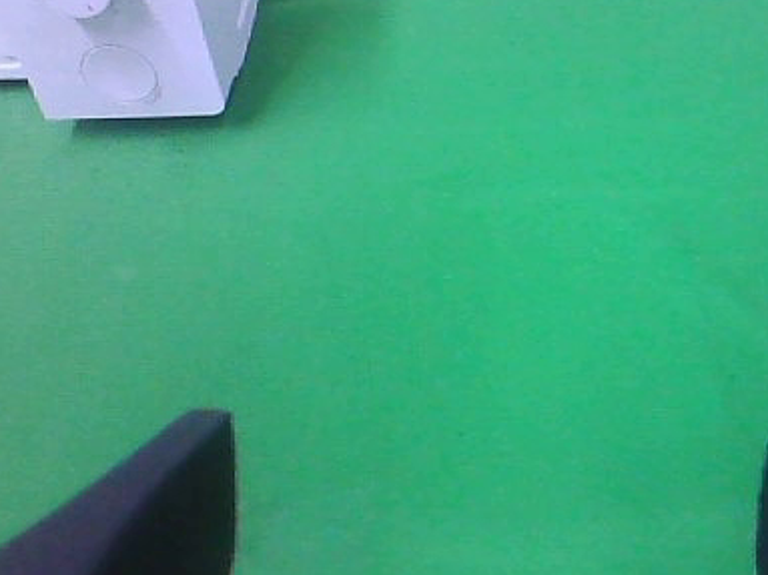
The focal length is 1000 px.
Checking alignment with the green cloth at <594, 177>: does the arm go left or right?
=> The lateral correction needed for the green cloth at <594, 177> is to the right.
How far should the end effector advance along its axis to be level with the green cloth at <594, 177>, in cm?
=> The along-axis distance from the fingertips to the green cloth at <594, 177> works out to 37.0 centimetres.
